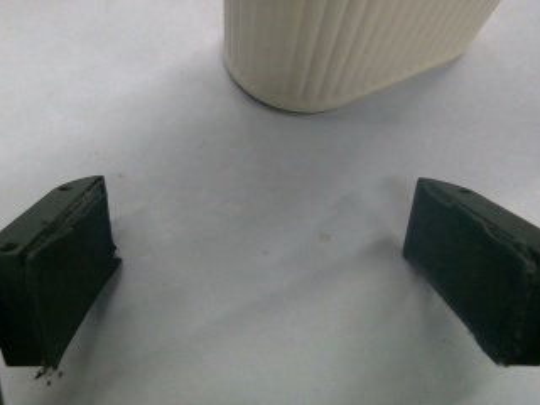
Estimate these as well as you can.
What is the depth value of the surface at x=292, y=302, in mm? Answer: 99 millimetres
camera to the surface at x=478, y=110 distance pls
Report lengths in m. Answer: 0.135 metres
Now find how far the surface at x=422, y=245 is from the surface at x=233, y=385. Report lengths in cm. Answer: 5.7 centimetres
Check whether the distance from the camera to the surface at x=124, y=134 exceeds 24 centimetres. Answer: no
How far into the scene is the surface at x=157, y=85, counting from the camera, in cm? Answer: 12.6 centimetres
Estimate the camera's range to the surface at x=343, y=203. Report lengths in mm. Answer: 114 millimetres
